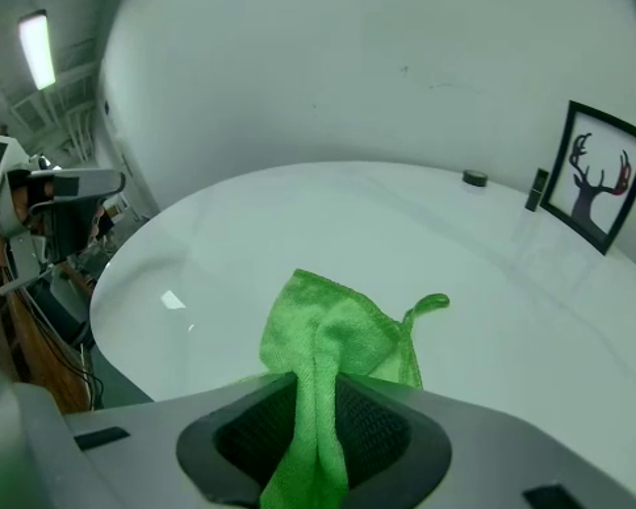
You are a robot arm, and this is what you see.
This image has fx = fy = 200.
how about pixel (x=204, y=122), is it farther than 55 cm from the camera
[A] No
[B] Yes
[B] Yes
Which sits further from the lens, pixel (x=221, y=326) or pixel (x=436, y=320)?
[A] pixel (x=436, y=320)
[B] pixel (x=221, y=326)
[B] pixel (x=221, y=326)
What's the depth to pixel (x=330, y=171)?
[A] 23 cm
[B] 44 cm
[B] 44 cm
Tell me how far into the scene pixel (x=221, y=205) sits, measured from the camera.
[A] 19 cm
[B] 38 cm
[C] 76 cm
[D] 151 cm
[B] 38 cm
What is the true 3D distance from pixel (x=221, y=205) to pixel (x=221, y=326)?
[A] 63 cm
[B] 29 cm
[B] 29 cm
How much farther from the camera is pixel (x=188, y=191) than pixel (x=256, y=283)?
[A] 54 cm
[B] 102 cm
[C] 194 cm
[B] 102 cm
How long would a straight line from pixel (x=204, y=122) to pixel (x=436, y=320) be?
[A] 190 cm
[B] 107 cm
[B] 107 cm
